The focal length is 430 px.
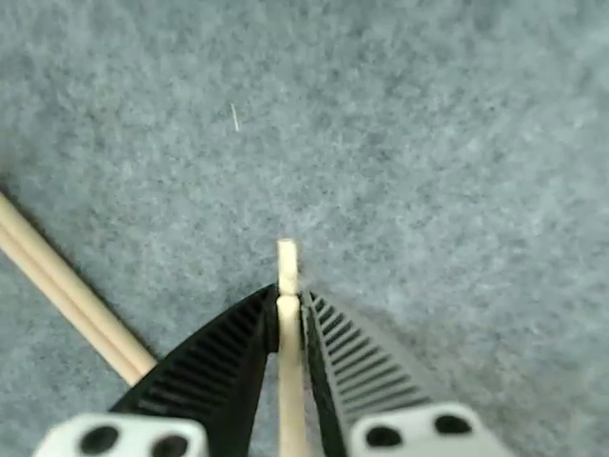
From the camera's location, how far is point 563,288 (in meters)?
0.108

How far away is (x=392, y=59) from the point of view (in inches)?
3.82

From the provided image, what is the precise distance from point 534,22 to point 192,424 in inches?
4.04

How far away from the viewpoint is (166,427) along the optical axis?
2.92 inches

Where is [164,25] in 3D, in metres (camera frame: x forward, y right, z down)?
(0.106, -0.034, -0.050)

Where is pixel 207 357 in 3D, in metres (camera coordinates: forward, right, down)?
(0.097, -0.022, 0.029)

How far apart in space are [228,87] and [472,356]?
9.7 cm

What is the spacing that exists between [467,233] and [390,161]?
2.7 cm

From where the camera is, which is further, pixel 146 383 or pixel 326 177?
pixel 326 177

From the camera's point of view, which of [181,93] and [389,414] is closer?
[389,414]

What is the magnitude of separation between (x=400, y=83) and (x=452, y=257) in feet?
0.149

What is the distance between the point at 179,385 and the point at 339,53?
3.19 inches

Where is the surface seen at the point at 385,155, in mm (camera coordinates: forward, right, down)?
(105, 20, -18)

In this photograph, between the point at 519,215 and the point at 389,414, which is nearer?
the point at 389,414

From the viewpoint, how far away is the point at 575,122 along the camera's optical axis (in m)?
0.094

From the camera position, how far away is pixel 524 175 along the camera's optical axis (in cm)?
10.0

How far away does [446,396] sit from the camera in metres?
0.085

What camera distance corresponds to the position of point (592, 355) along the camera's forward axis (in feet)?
0.370

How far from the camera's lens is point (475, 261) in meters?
0.110

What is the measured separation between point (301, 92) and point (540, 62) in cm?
5.3

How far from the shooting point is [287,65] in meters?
0.103
